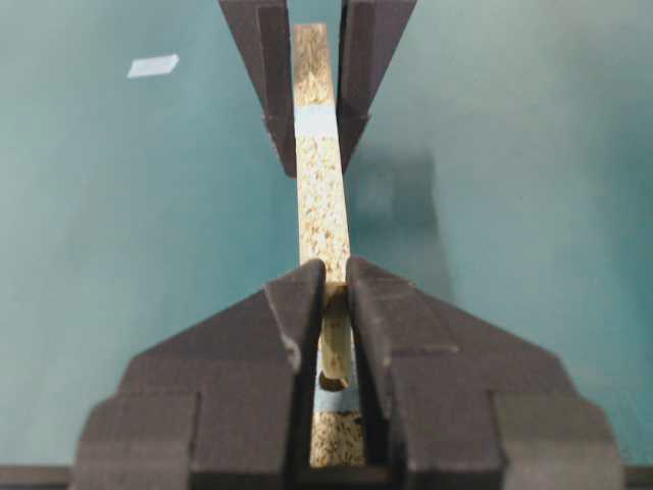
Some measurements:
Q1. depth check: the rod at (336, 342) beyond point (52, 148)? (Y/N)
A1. N

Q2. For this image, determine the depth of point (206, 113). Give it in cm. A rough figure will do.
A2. 34

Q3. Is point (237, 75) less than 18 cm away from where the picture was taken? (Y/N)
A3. N

